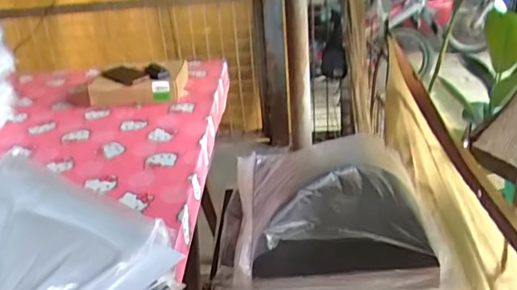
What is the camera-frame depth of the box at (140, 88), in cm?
156.8
